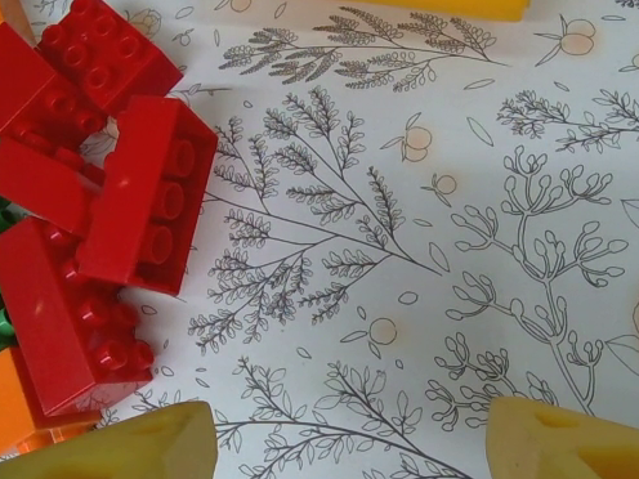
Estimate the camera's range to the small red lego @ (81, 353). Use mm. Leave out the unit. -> 152
